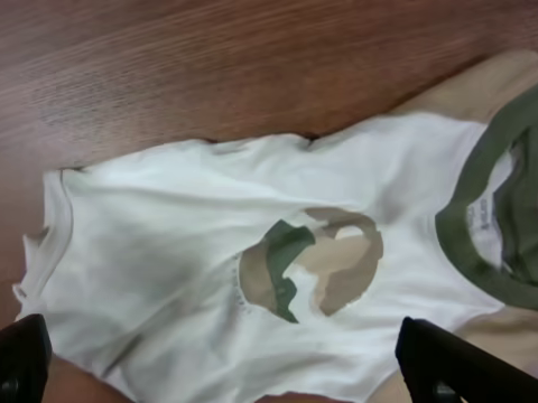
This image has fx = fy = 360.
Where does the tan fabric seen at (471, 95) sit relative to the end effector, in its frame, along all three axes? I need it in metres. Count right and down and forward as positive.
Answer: +0.128, -0.042, +0.129
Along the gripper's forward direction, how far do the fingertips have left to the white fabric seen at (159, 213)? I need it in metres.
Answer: 0.151
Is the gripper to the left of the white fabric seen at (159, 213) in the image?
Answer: no
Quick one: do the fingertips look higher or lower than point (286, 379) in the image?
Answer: higher
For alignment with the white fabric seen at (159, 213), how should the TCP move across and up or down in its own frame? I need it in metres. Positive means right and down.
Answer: -0.050, +0.041
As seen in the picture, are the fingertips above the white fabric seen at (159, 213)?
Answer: no
